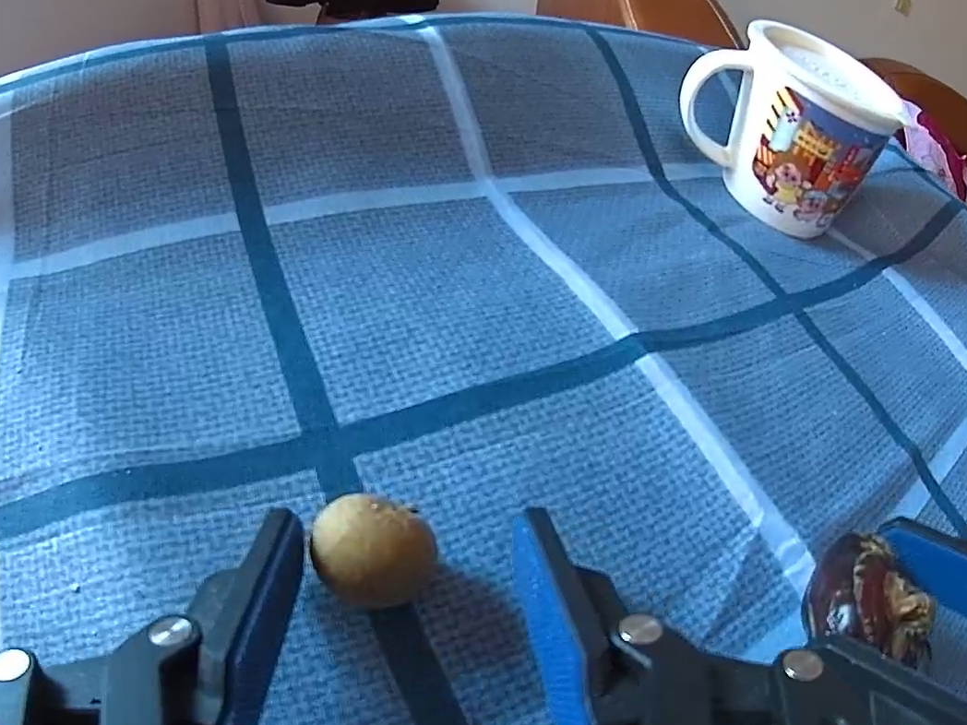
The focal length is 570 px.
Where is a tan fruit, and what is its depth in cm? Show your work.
Location: (373, 550)
Endpoints: (312, 560), (436, 539)
Apparent size = √((436 - 312)² + (560 - 539)²) = 126 px
Physical size ≈ 2.6 cm
Distance = focal length · physical size / apparent size = 570 · 2.6 / 126 = 11.8 cm
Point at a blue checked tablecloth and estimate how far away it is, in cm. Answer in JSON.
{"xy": [146, 302], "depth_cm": 18.0}
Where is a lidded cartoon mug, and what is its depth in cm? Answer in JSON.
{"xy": [798, 137], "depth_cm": 20.8}
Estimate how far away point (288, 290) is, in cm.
18.9
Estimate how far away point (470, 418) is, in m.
0.16
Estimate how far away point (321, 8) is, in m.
1.59
